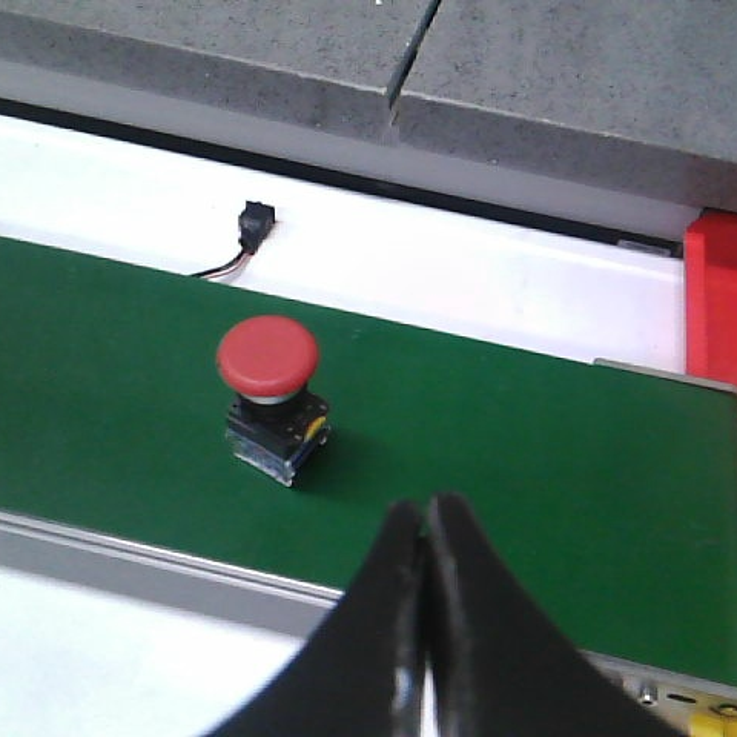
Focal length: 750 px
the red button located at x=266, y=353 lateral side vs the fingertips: left
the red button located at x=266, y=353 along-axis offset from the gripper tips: 17.4 cm
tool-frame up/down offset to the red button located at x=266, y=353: 3.3 cm down
